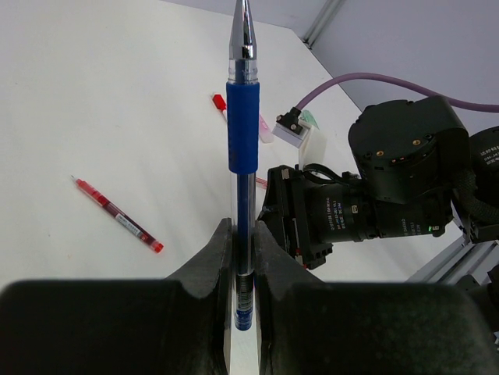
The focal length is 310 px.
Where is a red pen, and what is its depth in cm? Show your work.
Pixel: (123, 219)
Opposite edges: (71, 175), (160, 250)
Apparent size = √((160 − 71)² + (250 − 175)²) = 116 px
Actual size ≈ 12.6 cm
Depth = focal length × actual size / apparent size = 310 × 12.6 / 116 = 33.7 cm
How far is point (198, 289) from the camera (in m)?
0.069
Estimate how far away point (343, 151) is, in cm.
61.0
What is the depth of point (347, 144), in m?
0.636
